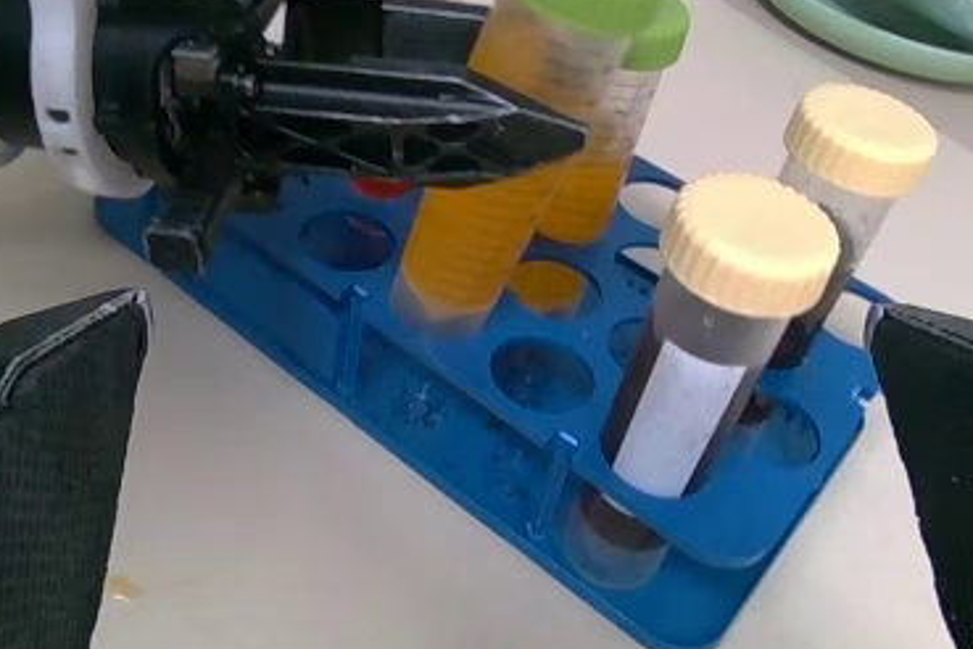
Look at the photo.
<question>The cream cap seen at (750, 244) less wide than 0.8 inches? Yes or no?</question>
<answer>No</answer>
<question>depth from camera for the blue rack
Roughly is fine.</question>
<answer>10 inches</answer>
